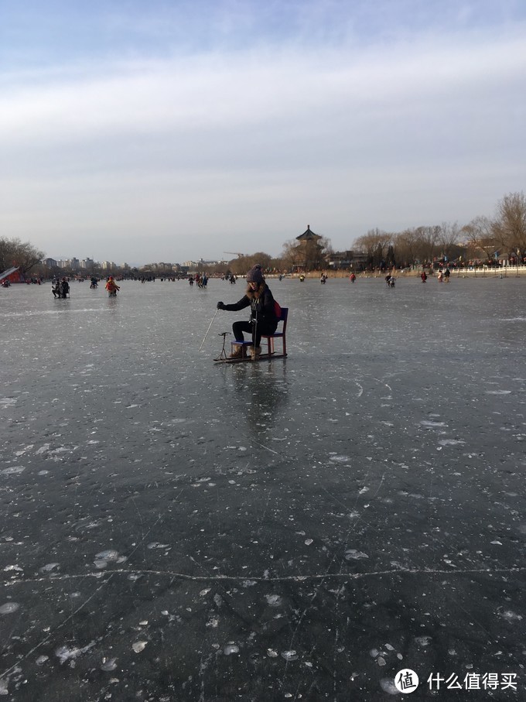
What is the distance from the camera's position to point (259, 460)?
3.96 metres

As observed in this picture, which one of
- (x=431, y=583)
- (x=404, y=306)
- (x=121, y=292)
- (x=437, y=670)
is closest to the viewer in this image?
(x=437, y=670)

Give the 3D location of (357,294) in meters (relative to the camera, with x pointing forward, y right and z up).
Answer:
(33.00, 6.22, 3.70)

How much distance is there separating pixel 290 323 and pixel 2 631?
42.4 ft

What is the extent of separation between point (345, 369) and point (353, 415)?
97.9 inches

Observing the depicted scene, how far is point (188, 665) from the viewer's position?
195cm

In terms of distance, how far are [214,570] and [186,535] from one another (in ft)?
1.26

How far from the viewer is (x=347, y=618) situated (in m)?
2.18

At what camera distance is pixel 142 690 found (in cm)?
185

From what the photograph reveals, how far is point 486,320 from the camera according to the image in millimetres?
14172

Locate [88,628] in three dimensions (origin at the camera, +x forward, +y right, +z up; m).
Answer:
(2.15, -0.75, -1.19)

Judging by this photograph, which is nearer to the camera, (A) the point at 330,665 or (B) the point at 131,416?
(A) the point at 330,665

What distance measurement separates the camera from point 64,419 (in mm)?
5176

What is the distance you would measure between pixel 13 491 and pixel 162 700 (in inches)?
85.7

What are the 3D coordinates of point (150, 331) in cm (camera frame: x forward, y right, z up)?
(1316, -295, 51)

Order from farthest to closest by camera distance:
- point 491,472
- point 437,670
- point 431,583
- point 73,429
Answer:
point 73,429 > point 491,472 > point 431,583 > point 437,670

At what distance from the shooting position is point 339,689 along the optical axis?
1836 millimetres

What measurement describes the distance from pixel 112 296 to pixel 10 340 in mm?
24819

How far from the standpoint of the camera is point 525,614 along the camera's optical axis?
7.16 ft

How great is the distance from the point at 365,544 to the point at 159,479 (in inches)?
62.2

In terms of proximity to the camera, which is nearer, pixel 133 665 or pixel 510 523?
pixel 133 665

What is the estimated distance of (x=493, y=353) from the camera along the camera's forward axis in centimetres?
866
